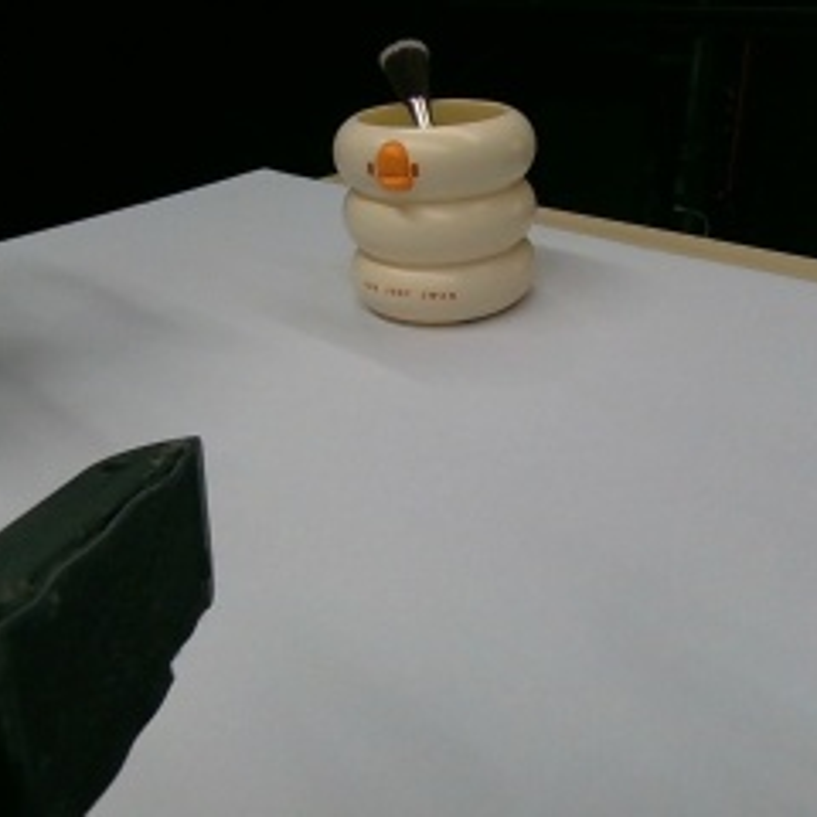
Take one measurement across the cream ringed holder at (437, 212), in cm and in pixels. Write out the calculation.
Real size ≈ 9.8 cm
Opposite edges: (344, 216), (535, 206)
Size in pixels = √((535 - 344)² + (216 - 206)²) = 191 px
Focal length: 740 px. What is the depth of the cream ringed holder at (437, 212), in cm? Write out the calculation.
Depth = focal length × real size / size in pixels = 740 × 9.8 / 191 = 38.0 cm
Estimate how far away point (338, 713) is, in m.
0.193
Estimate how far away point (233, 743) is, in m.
0.187
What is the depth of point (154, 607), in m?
0.076
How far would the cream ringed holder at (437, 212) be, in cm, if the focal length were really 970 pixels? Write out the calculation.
Depth = focal length × real size / size in pixels = 970 × 9.8 / 191 = 49.8 cm
